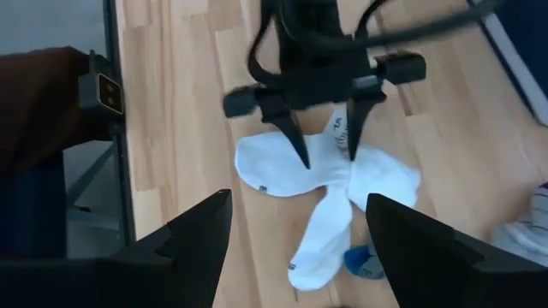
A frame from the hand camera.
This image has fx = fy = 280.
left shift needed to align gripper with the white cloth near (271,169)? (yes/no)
Yes
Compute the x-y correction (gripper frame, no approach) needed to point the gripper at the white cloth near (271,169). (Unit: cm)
Left 1.7 centimeters, then down 7.7 centimeters
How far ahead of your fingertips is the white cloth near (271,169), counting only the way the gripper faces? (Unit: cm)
21.3 centimeters
